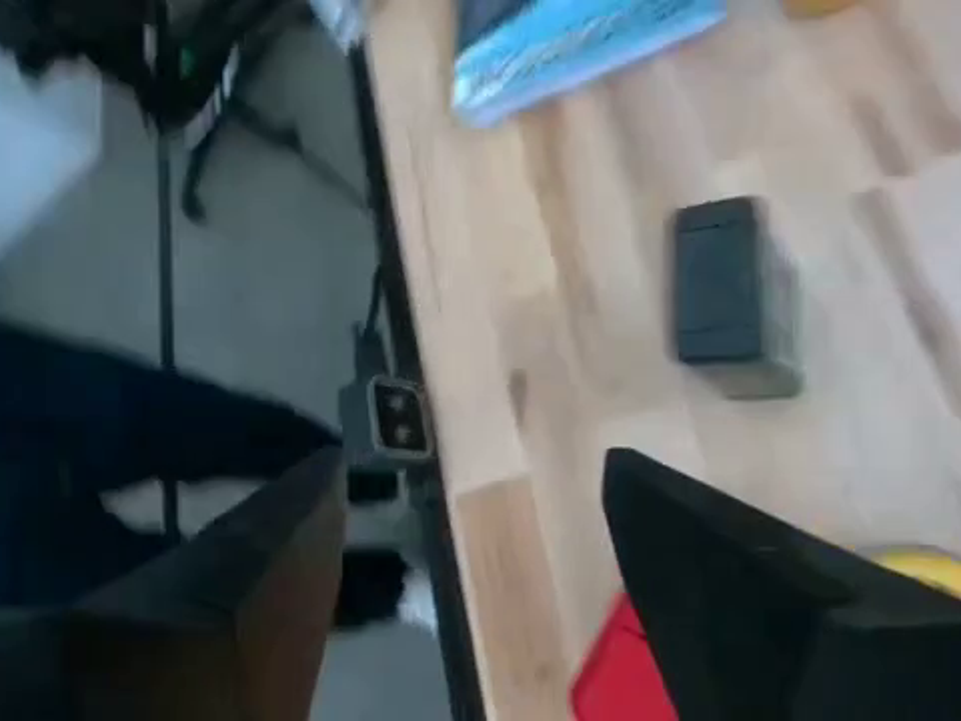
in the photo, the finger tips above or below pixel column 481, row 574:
Above
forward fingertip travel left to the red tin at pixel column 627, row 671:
6.7 cm
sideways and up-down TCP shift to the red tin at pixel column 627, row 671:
Right: 5.7 cm, then down: 11.3 cm
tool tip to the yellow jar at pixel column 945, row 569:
12.5 cm
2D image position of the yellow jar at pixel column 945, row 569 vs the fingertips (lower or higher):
Lower
